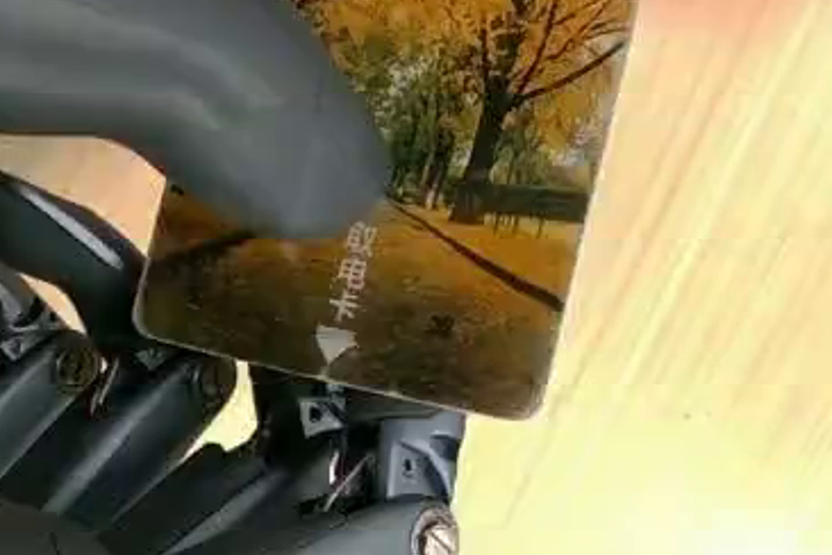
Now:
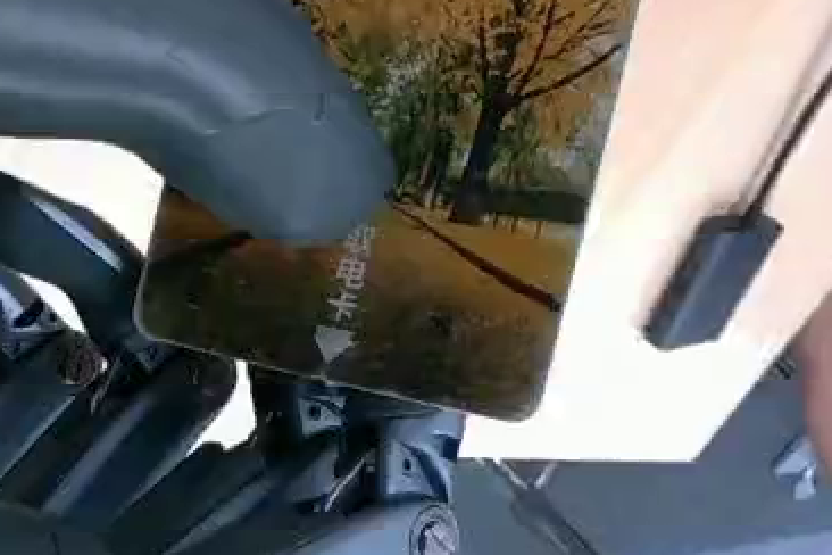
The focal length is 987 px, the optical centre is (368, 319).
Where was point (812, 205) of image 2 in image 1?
out of view
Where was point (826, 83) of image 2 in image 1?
out of view
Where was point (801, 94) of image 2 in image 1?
out of view
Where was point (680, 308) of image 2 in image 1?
out of view
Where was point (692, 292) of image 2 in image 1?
out of view
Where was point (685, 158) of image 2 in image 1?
out of view
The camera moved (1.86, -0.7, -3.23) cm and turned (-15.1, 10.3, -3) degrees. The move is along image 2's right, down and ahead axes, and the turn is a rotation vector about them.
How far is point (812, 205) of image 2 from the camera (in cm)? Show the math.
Match in image 1: out of view, so can't triangulate
Depth by eye ≈ 51.3 cm
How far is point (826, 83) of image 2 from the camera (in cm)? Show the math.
Match in image 1: out of view, so can't triangulate
Depth by eye ≈ 41.9 cm
